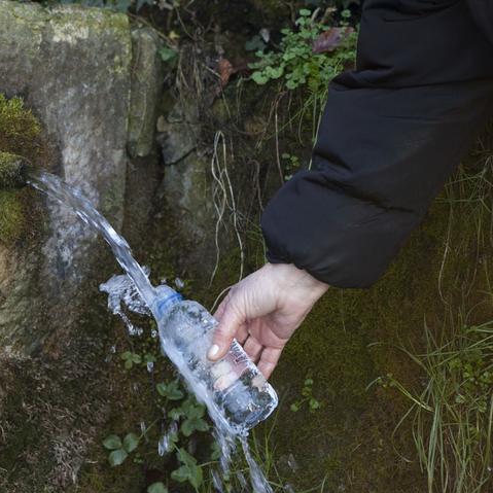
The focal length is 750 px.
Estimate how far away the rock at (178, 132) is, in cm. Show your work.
Edges: (177, 101), (177, 163)
Actual size ≈ 22.6 cm
Apparent size = 163 − 101 = 62 px
Depth = focal length × actual size ÷ apparent size = 750 × 22.6 ÷ 62 = 273.4 cm
